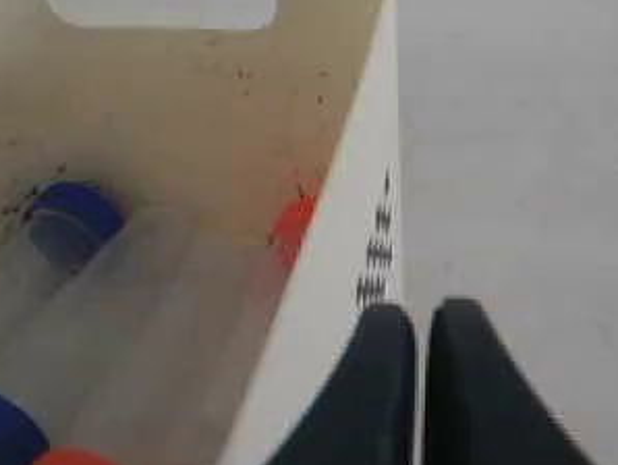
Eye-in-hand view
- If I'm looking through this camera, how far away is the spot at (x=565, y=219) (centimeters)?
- 38.1 centimeters, roughly.
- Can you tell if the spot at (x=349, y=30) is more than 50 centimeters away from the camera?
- nope
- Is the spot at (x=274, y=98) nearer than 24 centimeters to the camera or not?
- nope
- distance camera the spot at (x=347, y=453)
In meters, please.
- Around 0.086 meters.
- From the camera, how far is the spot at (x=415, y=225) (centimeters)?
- The camera is 38.9 centimeters from the spot at (x=415, y=225).
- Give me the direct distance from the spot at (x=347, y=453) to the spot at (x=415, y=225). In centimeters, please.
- approx 30.6 centimeters
